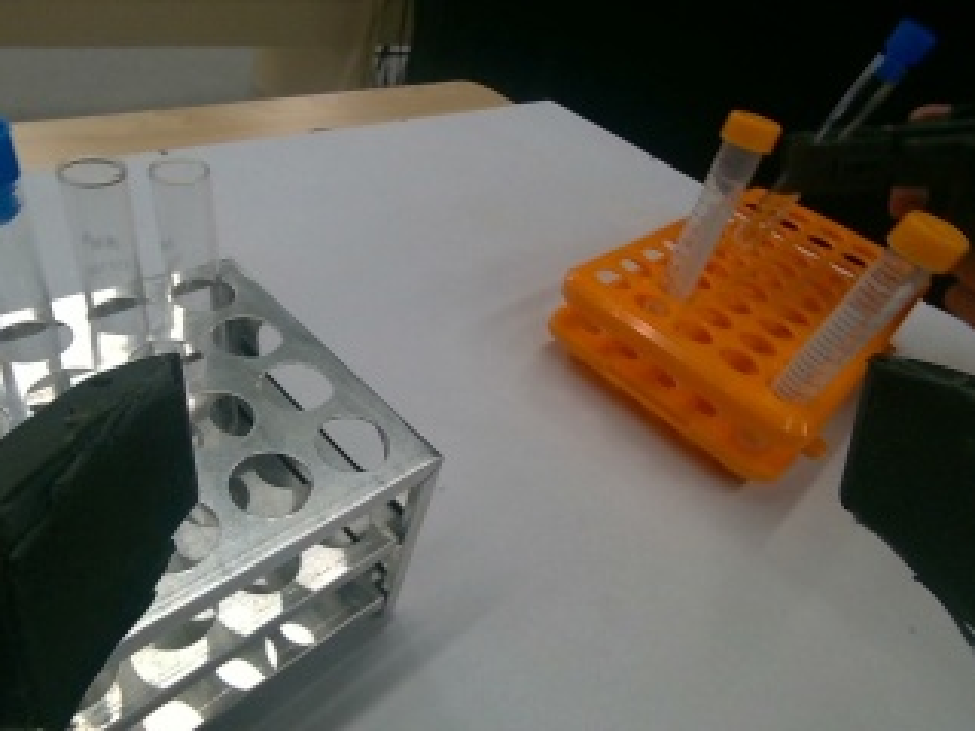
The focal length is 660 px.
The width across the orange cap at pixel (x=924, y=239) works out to 0.9 in.
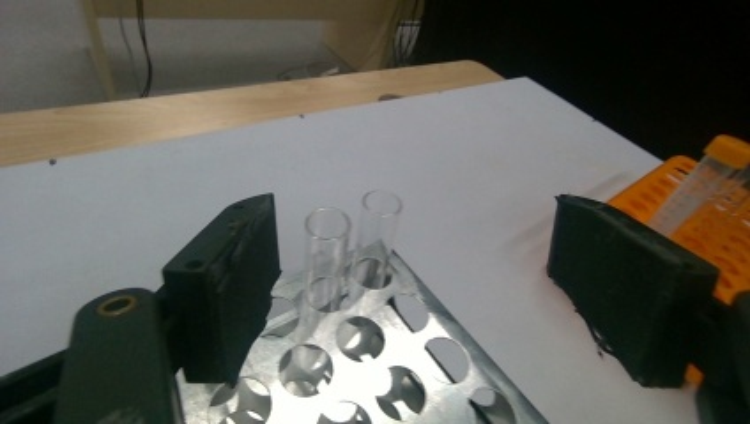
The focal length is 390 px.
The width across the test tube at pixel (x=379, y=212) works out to 0.5 in.
